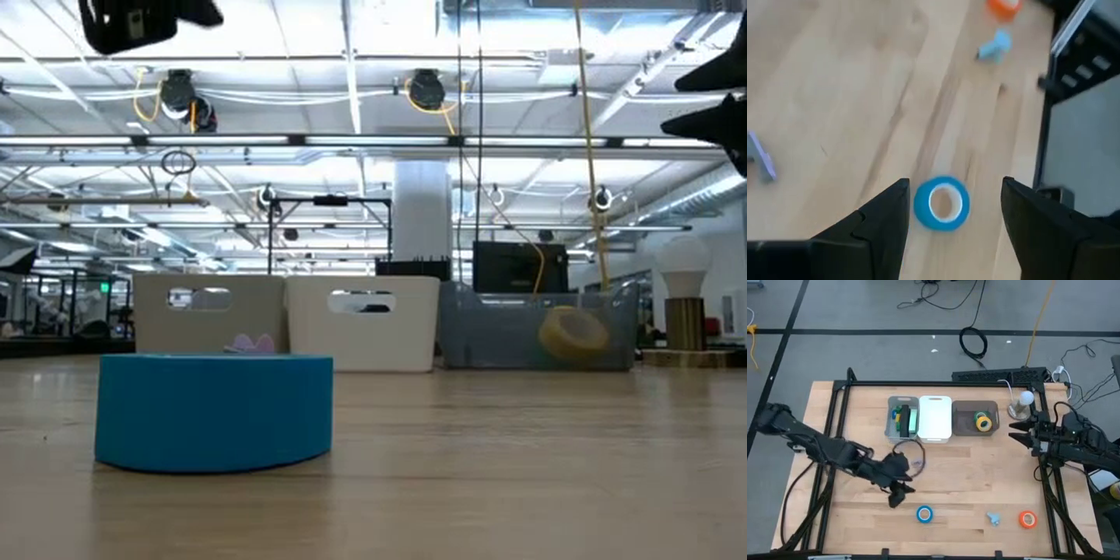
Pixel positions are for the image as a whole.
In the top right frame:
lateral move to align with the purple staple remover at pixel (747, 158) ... 18.0cm left
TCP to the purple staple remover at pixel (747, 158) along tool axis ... 11.5cm
